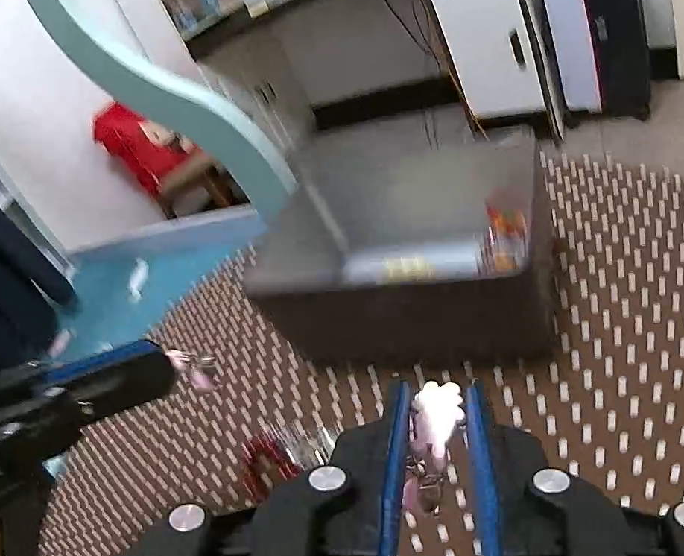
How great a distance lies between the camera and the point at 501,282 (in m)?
0.167

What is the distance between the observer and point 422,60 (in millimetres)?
2038

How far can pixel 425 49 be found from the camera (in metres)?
1.983

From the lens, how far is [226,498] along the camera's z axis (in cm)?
23.2

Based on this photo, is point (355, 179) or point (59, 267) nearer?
point (355, 179)

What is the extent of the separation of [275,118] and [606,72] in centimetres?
158.9

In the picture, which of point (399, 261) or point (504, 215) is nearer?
point (504, 215)

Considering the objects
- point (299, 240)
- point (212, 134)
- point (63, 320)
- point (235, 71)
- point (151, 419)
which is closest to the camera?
point (299, 240)

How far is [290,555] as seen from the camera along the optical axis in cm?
6.4

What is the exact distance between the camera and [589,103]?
1408 mm

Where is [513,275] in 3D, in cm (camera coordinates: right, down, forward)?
(6.3, -0.1, 16.2)

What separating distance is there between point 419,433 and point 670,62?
212.0 cm

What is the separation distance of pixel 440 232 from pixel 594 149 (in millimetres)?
1404

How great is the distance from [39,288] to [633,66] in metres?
2.092

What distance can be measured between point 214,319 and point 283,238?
12.3 centimetres

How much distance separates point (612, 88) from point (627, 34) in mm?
223

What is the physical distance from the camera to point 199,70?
6.070ft

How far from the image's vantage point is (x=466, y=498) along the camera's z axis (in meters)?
0.175

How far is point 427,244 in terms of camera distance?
11.57 inches

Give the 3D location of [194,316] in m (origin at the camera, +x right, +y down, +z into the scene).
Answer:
(-0.125, 0.031, 0.374)

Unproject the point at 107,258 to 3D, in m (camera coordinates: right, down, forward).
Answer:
(-0.769, -0.060, 1.359)

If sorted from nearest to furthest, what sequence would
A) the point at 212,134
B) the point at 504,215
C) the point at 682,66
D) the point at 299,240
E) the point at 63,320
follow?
the point at 504,215 < the point at 299,240 < the point at 212,134 < the point at 63,320 < the point at 682,66

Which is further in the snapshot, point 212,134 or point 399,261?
point 212,134
